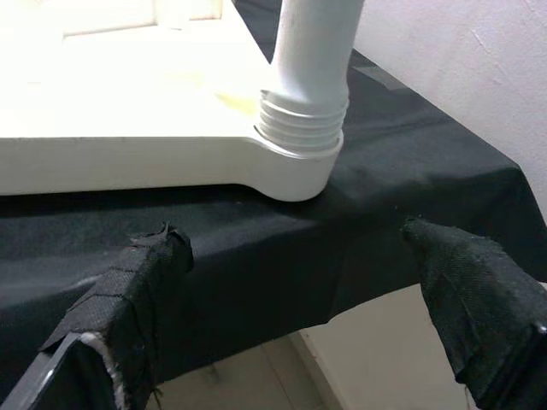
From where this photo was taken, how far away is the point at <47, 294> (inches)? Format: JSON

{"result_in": 6.5}

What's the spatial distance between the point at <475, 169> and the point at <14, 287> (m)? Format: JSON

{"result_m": 0.341}

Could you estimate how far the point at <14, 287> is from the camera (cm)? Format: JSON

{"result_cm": 16.3}

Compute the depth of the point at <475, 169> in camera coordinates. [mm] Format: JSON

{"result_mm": 305}

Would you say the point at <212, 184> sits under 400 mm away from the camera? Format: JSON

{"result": true}

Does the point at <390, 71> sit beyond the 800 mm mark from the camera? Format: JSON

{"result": false}

